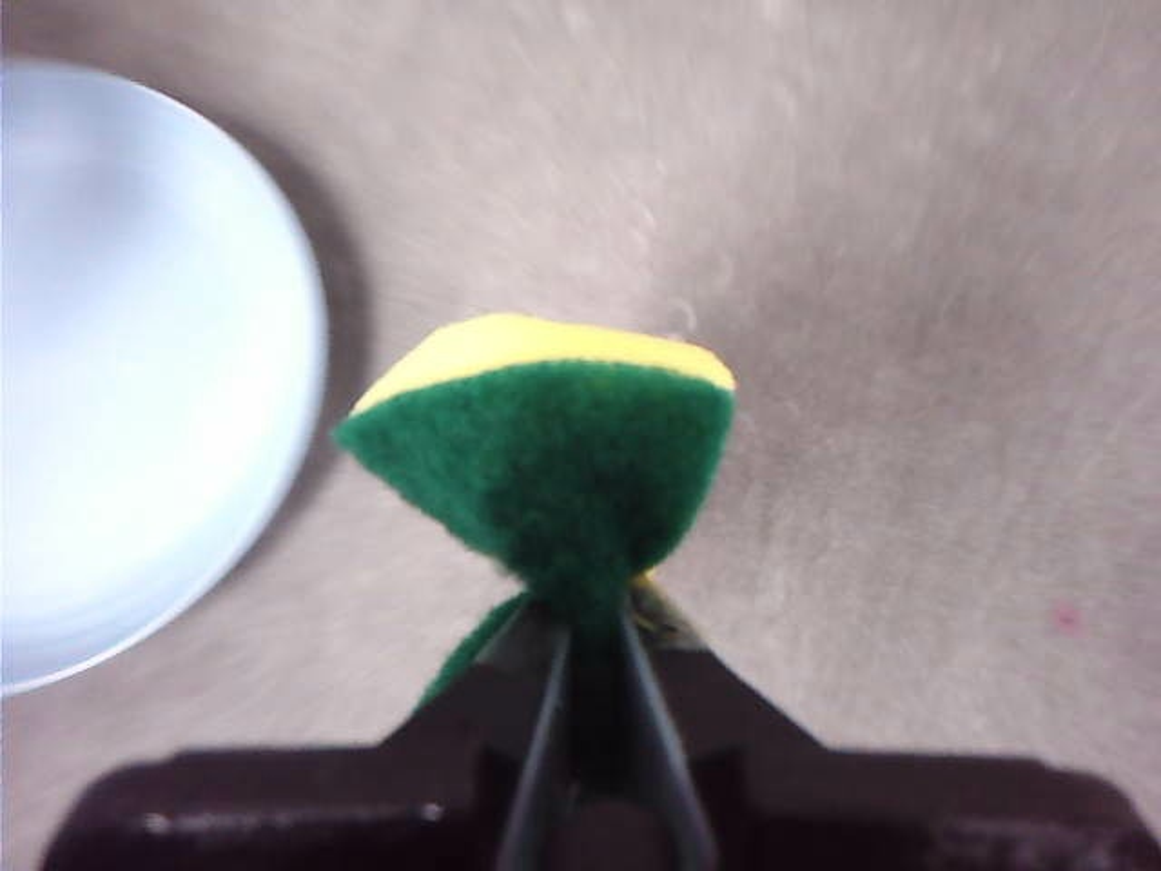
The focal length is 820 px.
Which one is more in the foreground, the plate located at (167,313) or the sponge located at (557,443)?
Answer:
The sponge is the nearer one.
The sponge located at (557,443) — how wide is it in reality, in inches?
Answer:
2.0 inches wide.
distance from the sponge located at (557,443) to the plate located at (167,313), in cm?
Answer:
It comes to 21.9 centimetres.
